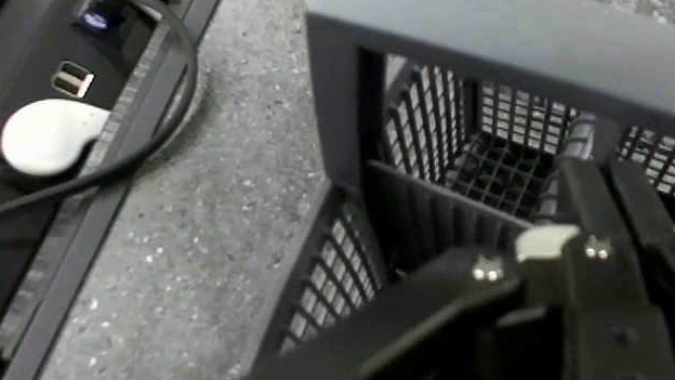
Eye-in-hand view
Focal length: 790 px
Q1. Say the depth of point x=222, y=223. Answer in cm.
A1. about 36.0 centimeters

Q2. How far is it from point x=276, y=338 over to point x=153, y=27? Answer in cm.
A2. about 22.1 centimeters

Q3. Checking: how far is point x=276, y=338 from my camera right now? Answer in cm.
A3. about 24.0 centimeters

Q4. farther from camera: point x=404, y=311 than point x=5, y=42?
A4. no

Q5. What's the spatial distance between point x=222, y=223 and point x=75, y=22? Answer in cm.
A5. about 13.9 centimeters

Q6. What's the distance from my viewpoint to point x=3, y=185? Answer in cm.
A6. about 38.6 centimeters

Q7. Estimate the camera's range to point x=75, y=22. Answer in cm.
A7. about 41.6 centimeters

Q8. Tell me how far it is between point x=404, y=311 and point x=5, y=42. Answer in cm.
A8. about 36.2 centimeters

